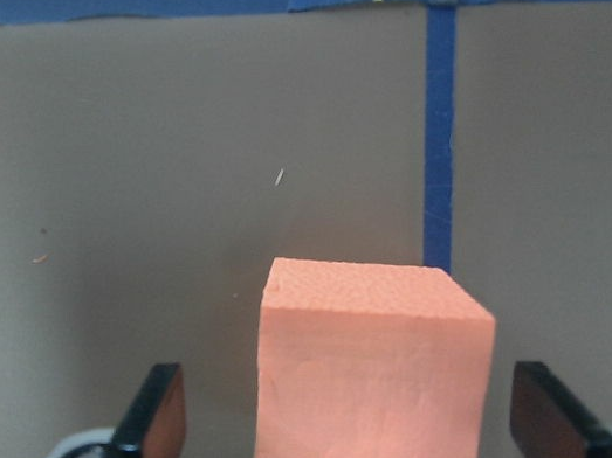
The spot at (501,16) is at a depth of 7.2 in.
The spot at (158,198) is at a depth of 7.4 in.
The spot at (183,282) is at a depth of 7.6 in.
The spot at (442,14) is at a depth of 7.2 in.
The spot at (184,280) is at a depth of 7.6 in.
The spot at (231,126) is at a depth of 7.3 in.
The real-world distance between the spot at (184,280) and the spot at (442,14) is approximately 5.0 in.
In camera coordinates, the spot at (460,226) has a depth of 7.6 in.
